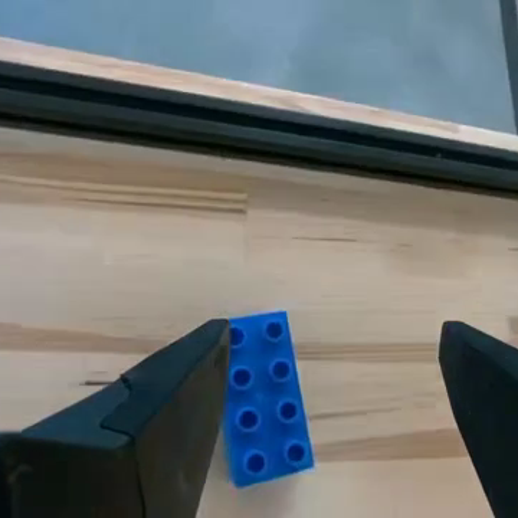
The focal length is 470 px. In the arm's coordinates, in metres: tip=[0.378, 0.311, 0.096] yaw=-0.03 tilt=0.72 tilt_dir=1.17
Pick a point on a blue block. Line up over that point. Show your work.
Blue block: at (266, 396)
Spot straight below the gripper: (263, 373)
Offset right in the picture ≈ 0.002 m
Offset up in the picture ≈ -0.009 m
Picture right, in the arm's axes = (cos(yaw), sin(yaw)) = (cos(-0.03), sin(-0.03)) = (1.000, -0.030)
Picture up, in the arm's axes = (-sin(yaw), cos(yaw)) = (0.030, 1.000)
Move = offset right × picture right + offset up × picture up = 0.002 × (1.000, -0.030) + (-0.009) × (0.030, 1.000) = (0.002, -0.009) m
Target = tip + move = (0.378, 0.311) + (0.002, -0.009) = (0.380, 0.302) m
Length of the move = √(0.002² + (-0.009)²) = 0.009 m
Already lined up (within 0.02 m)? 0.009 < 0.02, so yes
